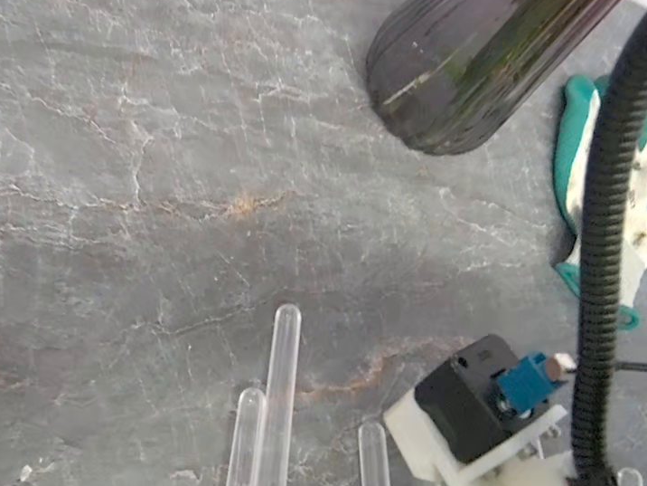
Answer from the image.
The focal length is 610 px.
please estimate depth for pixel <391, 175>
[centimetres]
41.4
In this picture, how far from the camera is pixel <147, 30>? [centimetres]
34.8
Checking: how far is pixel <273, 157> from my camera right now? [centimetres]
36.4
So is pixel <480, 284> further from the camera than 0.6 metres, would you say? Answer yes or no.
No.
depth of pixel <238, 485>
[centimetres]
27.1
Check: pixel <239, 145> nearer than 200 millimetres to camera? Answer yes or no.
No.
